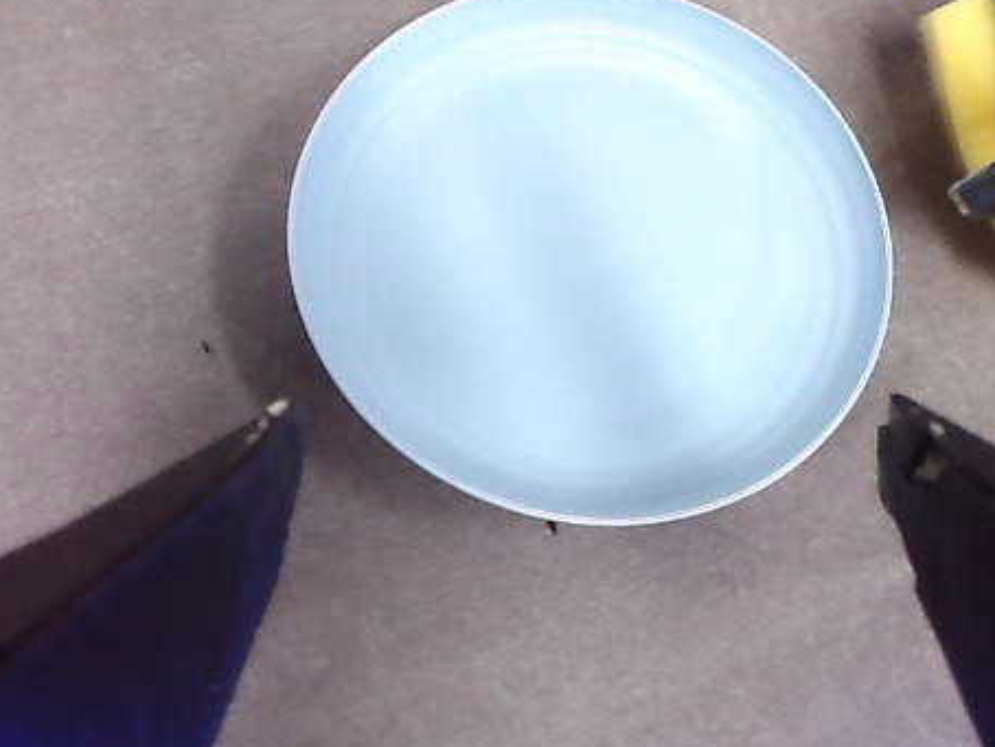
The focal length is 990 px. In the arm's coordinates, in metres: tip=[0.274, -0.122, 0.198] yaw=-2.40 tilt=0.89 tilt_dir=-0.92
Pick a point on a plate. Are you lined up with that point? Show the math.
Plate: pixel (588, 255)
Where the gripper would land if lowered vertically: (528, 643)
Offset right in the image ≈ 0.017 m
Offset up in the image ≈ 0.125 m
Image right, in the arm's axes = (cos(yaw), sin(yaw)) = (cos(-2.40), sin(-2.40)) = (-0.737, -0.675)
Image up, in the arm's axes = (-sin(yaw), cos(yaw)) = (0.675, -0.737)
Move = offset right × image right + offset up × image up = 0.017 × (-0.737, -0.675) + 0.125 × (0.675, -0.737) = (0.072, -0.104) m
Goal = tip + move = (0.274, -0.122) + (0.072, -0.104) = (0.346, -0.226) m
Length of the move = √(0.072² + (-0.104)²) = 0.126 m
Lined up (within 0.02 m)? 0.126 ≥ 0.02, so no
